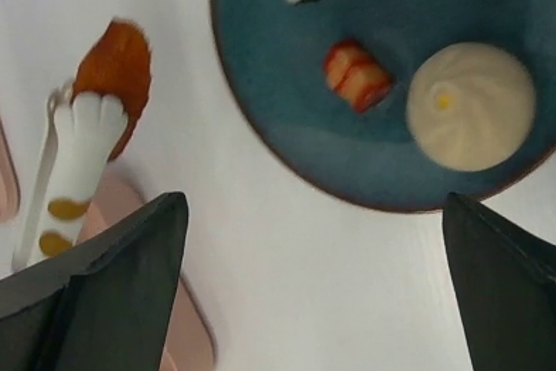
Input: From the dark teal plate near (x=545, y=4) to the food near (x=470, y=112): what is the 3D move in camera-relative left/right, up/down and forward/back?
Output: 3.5 cm left / 4.8 cm down / 0.7 cm back
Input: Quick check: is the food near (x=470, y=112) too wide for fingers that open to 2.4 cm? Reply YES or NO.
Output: YES
